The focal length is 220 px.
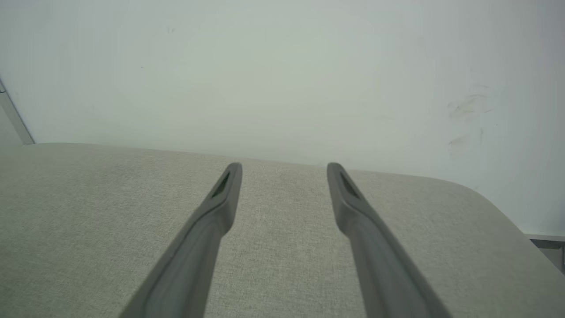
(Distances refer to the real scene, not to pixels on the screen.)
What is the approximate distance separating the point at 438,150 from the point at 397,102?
18.8 cm

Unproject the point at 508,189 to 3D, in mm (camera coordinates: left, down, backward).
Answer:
(-677, 103, -606)

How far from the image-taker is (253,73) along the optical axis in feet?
1.789

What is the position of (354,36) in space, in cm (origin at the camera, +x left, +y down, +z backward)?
(-16.6, -27.0, -48.4)

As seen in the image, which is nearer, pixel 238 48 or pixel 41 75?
pixel 238 48

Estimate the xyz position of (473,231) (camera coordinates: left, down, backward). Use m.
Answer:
(-0.289, 0.114, -0.309)

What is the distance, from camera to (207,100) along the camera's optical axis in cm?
59.2

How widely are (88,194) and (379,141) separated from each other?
2.093 feet

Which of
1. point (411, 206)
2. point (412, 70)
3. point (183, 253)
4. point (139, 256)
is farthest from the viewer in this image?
point (412, 70)

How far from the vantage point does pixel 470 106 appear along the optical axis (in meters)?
0.519

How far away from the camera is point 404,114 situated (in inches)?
21.55

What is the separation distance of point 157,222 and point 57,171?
11.22 inches

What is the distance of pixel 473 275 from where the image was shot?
244 mm

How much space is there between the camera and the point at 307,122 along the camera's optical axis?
58.8cm

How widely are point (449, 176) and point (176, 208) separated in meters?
0.707

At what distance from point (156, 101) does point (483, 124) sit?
2.904 ft

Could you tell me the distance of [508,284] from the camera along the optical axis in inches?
9.28

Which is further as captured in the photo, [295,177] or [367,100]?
[367,100]

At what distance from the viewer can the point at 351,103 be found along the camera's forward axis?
1.804ft

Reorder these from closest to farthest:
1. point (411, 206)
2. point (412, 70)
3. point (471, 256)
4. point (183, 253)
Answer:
point (183, 253), point (471, 256), point (411, 206), point (412, 70)

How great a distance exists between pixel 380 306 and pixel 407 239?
28.2 cm

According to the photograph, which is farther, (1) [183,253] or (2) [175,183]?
(2) [175,183]

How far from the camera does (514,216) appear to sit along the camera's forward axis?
2.120ft
